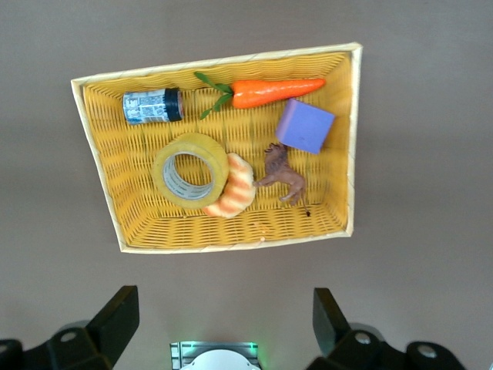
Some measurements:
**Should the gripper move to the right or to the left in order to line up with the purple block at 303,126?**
right

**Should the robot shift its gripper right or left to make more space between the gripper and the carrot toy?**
left

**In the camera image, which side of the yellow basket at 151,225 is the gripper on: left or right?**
right

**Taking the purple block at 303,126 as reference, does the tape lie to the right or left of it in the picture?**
left

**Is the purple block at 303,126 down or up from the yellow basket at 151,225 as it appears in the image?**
up

